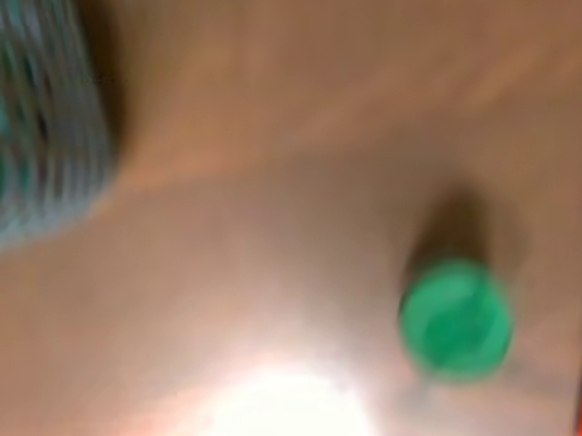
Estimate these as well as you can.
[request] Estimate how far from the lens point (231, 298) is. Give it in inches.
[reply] 18.2 in.
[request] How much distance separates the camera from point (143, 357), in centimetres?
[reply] 47.7 cm.
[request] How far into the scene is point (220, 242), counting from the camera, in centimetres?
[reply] 46.3 cm.
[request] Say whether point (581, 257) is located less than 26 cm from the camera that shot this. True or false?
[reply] False.
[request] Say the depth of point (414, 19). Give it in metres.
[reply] 0.431 m.
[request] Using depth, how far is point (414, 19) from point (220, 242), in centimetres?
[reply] 22.1 cm.
